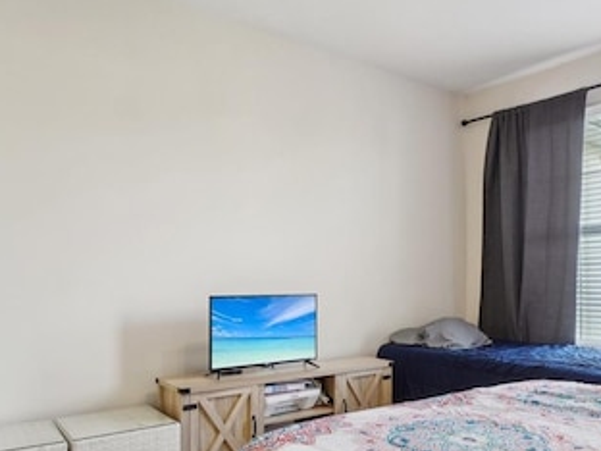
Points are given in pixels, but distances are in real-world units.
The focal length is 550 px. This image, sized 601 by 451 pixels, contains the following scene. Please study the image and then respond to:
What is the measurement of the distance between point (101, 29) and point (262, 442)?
8.44 feet

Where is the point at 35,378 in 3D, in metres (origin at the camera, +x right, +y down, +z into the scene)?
(-1.33, 0.80, 2.95)

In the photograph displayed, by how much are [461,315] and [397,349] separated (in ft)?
3.43

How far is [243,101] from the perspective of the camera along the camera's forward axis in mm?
3755

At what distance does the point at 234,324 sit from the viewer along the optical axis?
3.25 metres

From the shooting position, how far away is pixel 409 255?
445cm

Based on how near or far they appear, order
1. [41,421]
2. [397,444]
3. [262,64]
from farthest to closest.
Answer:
[262,64]
[41,421]
[397,444]

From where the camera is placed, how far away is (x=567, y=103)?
12.9ft

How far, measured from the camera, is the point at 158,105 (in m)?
3.45

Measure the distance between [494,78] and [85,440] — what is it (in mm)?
3910

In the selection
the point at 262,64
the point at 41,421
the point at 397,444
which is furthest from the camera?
the point at 262,64

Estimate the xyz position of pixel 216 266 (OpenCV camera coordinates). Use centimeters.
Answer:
(-50, 27, 354)

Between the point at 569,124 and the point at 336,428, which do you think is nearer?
the point at 336,428

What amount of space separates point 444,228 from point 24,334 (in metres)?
3.21

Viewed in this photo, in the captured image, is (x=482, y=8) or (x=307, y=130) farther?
(x=307, y=130)

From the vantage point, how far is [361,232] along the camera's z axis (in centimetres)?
420

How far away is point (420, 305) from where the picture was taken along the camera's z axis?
4.46 metres

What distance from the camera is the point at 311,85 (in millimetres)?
4054

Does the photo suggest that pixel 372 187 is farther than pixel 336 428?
Yes

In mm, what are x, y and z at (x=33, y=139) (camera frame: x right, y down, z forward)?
(-1326, -415, 3081)

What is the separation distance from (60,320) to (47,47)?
56.0 inches

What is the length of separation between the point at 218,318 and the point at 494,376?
172 centimetres

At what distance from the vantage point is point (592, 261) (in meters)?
3.78
